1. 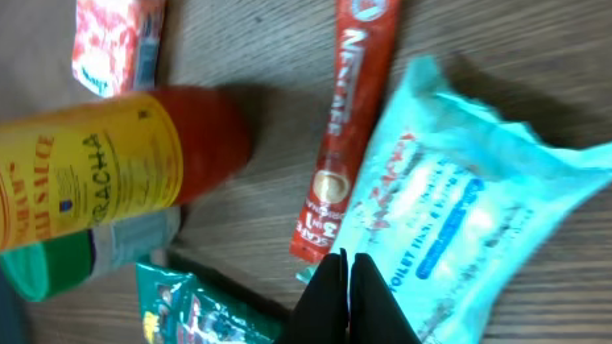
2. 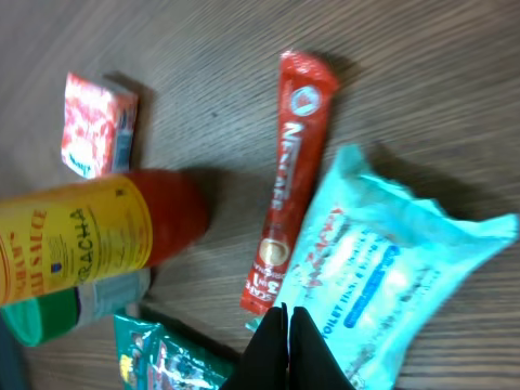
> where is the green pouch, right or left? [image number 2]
left
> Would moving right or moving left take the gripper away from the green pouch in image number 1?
right
